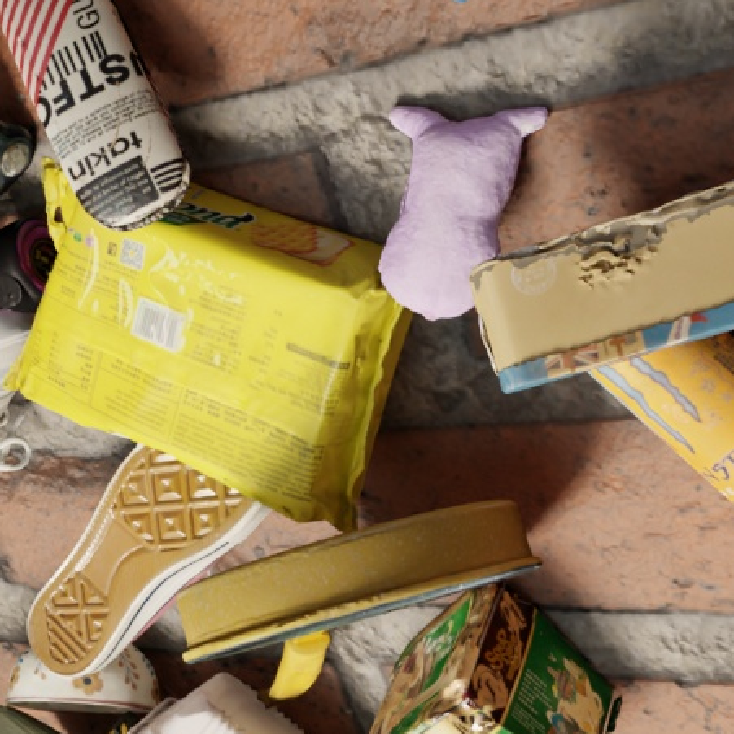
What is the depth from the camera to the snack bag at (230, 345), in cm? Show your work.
Edges: (46, 288), (387, 400)
True span parallel to the image plane ≈ 20.3 cm
Apparent span = sqrt((387 - 46)^2 + (400 - 288)^2) = 359 px
Focal length ≈ 1490 px
Distance from the camera = focal length * true span / apparent span = 1490 * 20.3 / 359 = 84.3 cm
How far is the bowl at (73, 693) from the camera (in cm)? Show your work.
Edges: (9, 679), (157, 679)
True span parallel to the image plane ≈ 10.9 cm
Apparent span = 157 - 9 = 148 px
Distance from the camera = focal length * true span / apparent span = 1490 * 10.9 / 148 = 109.7 cm
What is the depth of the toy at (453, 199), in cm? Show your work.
Edges: (428, 108), (428, 320)
True span parallel to the image plane ≈ 10.5 cm
Apparent span = 320 - 108 = 212 px
Distance from the camera = focal length * true span / apparent span = 1490 * 10.5 / 212 = 73.8 cm
